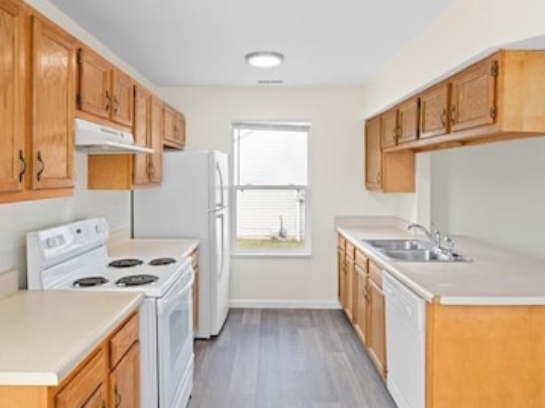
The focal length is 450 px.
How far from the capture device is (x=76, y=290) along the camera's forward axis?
225cm

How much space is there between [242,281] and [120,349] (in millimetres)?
3157

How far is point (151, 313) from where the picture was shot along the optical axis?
2235 mm

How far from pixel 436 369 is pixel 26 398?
5.97 ft

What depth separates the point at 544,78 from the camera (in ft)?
7.28

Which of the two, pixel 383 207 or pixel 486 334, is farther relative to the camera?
pixel 383 207

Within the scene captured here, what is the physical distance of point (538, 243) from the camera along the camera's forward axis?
5059 millimetres

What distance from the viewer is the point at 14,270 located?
2.19 m

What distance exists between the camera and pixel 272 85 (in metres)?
4.80

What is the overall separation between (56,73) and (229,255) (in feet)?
10.7

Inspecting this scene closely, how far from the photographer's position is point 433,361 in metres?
2.30

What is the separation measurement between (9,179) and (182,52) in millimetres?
2235

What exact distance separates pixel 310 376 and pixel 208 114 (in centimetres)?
286

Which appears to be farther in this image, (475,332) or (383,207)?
(383,207)

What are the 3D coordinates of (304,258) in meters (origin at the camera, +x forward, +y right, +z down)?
(5.03, 0.34, 0.59)

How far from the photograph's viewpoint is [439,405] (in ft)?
7.57

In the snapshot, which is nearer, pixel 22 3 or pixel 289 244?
pixel 22 3

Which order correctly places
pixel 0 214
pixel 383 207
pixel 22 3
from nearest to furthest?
pixel 22 3 → pixel 0 214 → pixel 383 207

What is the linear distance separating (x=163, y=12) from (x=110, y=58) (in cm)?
112

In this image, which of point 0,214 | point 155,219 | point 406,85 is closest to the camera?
point 0,214

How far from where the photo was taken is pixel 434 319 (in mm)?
2289

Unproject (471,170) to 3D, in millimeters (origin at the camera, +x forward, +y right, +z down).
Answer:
(4940, 2125, -368)

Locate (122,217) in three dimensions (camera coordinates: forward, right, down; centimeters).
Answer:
(387, -130, 11)
